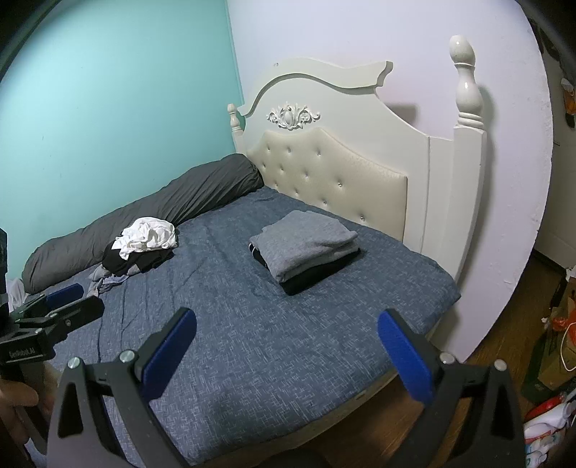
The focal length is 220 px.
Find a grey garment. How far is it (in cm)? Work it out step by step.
Position in the image: (310, 238)
Edge pixels: (263, 259), (341, 223)
Span in the image = √((341 − 263)² + (259 − 223)²) = 86 px
Actual span ≈ 22.9 cm
Distance = focal length × actual span / span in the image = 220 × 22.9 / 86 = 58.6 cm
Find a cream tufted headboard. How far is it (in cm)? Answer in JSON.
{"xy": [320, 137], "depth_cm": 69.3}
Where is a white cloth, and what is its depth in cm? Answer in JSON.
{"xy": [148, 233], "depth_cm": 83.4}
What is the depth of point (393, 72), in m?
0.425
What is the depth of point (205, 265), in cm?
75.8
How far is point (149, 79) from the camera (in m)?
0.921
